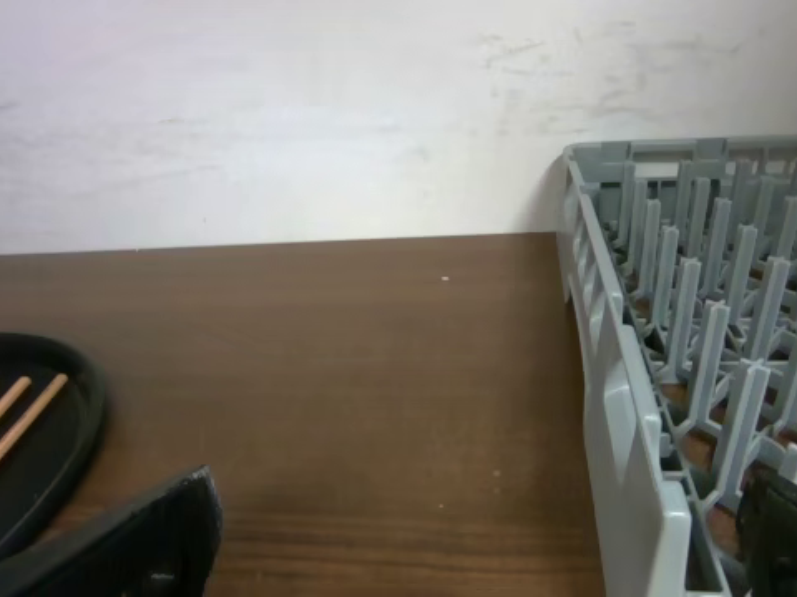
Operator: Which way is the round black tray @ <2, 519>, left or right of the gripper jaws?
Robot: left
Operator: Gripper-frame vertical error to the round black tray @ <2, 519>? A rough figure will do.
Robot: 167 millimetres down
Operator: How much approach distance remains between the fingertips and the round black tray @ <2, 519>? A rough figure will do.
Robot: 146 millimetres
